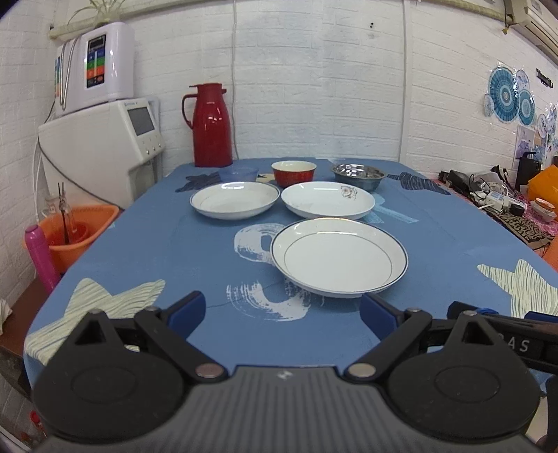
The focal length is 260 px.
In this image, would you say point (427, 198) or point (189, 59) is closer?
point (427, 198)

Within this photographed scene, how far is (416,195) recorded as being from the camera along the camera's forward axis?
61.6 centimetres

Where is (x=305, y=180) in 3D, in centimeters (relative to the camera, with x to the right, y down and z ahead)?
(3.9, -11.9, 59.5)

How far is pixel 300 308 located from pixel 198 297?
0.559 ft

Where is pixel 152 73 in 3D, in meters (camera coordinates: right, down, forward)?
(-0.514, -0.602, 0.748)

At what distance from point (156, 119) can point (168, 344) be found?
99.9 cm

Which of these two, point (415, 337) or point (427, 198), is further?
point (427, 198)

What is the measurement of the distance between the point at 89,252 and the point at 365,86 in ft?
3.33

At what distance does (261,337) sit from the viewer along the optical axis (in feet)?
0.79

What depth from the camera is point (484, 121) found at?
0.94m

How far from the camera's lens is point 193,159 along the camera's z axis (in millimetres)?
932

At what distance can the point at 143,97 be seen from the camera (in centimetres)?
78.8

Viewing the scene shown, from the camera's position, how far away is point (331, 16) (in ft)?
2.36

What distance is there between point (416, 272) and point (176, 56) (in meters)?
1.01

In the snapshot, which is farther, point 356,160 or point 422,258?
point 356,160

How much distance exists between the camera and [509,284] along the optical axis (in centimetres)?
28.8

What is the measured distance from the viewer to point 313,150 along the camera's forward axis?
0.97 m
